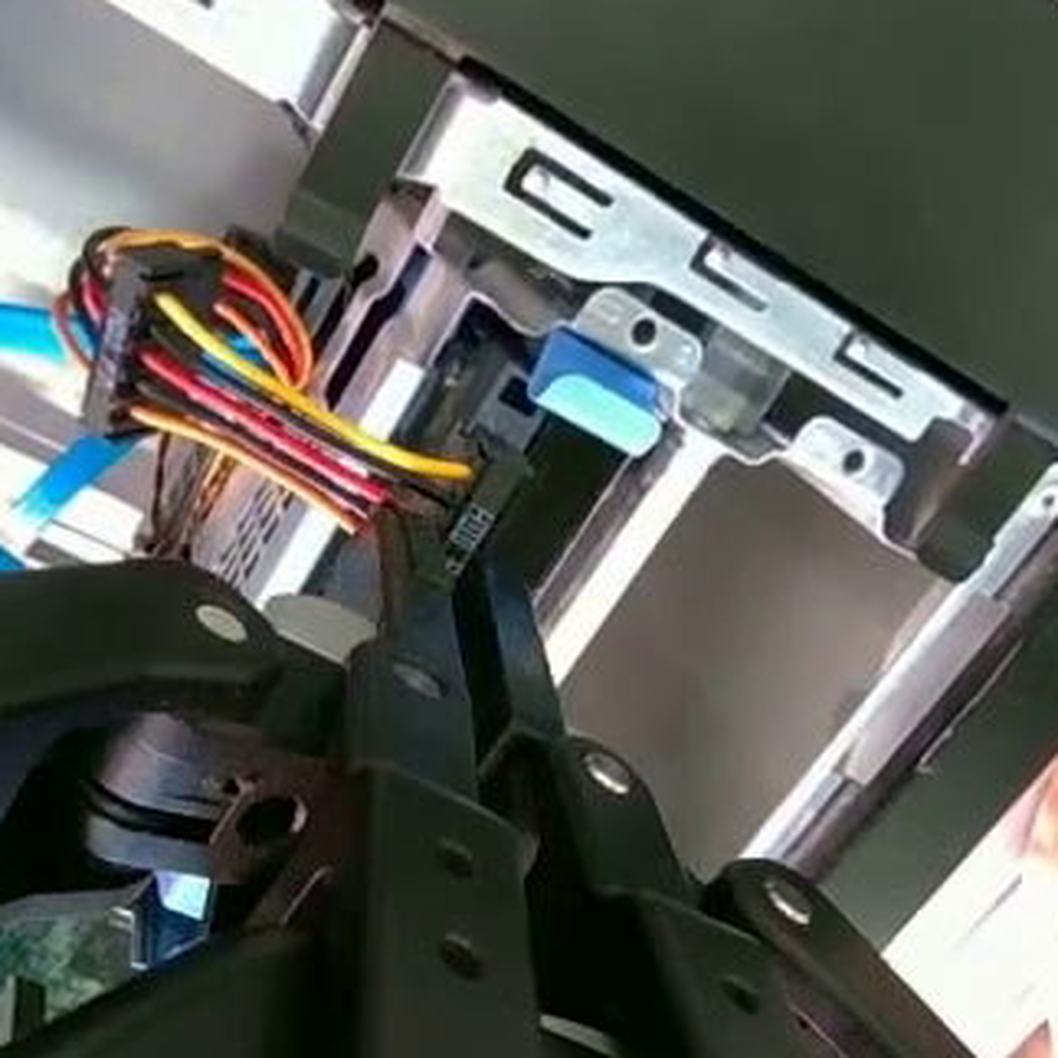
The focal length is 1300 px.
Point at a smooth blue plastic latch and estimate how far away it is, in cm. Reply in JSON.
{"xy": [584, 388], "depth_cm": 15.9}
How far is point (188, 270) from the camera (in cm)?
17.5
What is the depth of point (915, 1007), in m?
0.11
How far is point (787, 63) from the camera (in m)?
0.13
